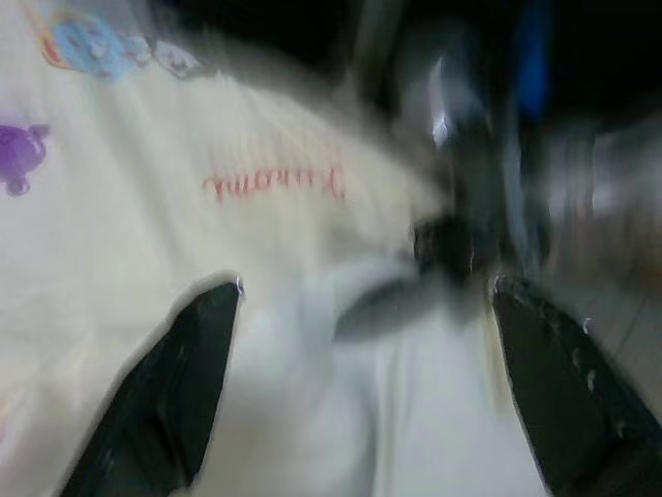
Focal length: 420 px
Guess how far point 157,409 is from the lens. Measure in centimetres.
Roughly 6.7 centimetres.
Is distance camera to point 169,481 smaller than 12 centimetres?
Yes.
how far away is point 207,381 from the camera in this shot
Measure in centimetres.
Roughly 8.7 centimetres.
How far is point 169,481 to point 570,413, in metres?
Roughly 0.073 metres.
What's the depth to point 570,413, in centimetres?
Roughly 7.4 centimetres.
